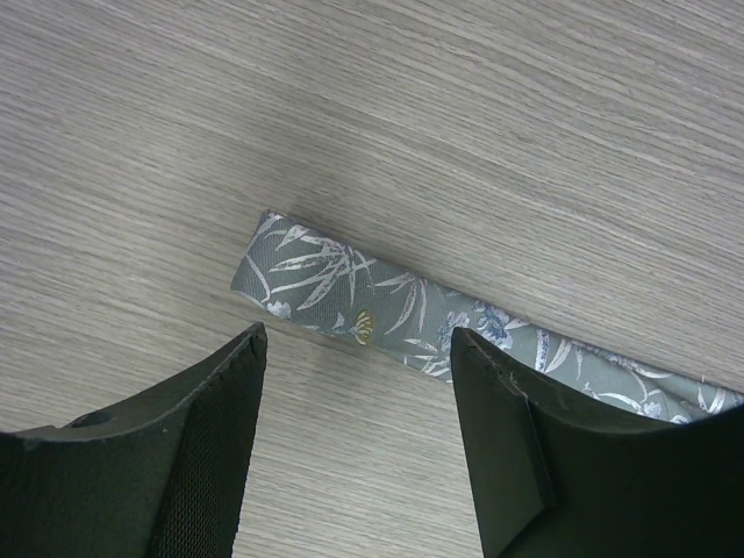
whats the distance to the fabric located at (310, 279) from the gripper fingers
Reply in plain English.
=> Straight-line range from the fingertips to the fabric located at (310, 279): 0.038 m.
